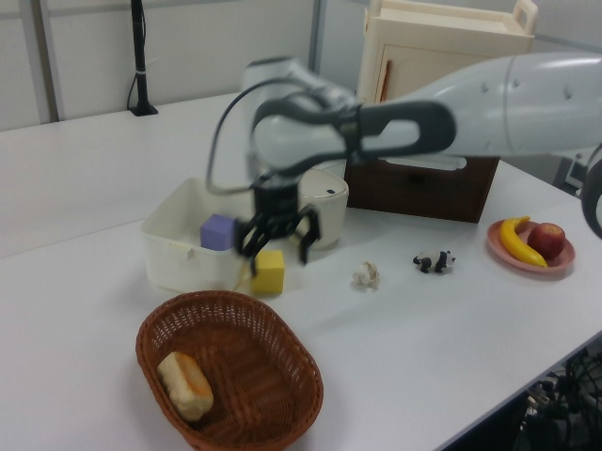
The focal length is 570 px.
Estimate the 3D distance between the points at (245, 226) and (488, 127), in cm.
40.8
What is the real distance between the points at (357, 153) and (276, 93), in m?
0.185
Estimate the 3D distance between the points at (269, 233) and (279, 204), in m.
0.059
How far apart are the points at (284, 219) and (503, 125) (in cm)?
40.0
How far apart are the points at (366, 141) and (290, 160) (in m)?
0.100
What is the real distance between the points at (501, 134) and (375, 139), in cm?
13.4
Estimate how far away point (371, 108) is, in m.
0.644
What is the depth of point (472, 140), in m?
0.626
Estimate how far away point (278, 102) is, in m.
0.693
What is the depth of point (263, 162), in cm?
72.0
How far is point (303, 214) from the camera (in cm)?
93.1
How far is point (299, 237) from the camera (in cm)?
93.0
